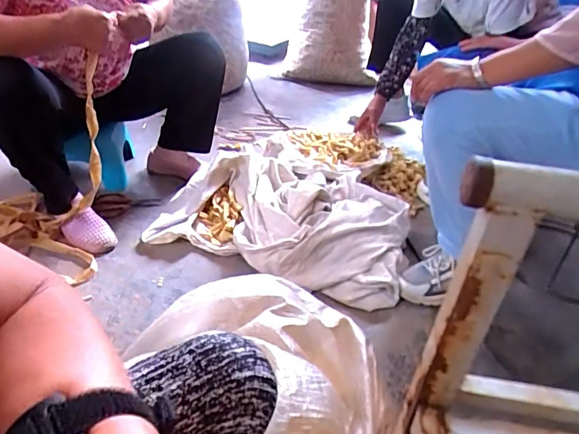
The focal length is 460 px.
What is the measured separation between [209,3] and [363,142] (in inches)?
32.77

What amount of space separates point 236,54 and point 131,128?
53.9 centimetres

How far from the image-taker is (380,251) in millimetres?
961

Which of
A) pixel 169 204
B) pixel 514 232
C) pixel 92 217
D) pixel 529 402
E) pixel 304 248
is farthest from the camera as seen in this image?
pixel 169 204

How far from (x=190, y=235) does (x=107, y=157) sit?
437 mm

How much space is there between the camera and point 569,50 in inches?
25.42

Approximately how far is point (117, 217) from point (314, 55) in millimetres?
1019

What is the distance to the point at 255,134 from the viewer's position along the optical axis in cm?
153.2

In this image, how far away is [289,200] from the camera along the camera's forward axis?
1.059 m

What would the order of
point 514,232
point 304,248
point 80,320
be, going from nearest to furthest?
point 80,320
point 514,232
point 304,248

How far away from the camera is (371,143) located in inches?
51.39

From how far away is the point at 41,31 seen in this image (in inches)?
38.49

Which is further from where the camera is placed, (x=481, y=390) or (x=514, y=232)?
(x=481, y=390)

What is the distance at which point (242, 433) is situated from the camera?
14.56 inches

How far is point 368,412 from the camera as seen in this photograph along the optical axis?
0.670 metres

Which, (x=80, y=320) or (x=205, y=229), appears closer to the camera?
(x=80, y=320)

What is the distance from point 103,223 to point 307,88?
1.059 meters

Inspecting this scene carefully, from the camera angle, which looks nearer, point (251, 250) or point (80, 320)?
point (80, 320)

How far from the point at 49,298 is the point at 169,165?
111.6 centimetres

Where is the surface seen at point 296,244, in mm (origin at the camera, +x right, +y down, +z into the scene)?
(15, 59, 965)

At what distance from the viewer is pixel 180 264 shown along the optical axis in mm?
1025

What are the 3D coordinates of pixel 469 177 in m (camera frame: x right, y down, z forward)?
(0.110, -0.024, 0.280)

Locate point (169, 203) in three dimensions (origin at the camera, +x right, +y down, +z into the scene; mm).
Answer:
(-318, -36, 1215)
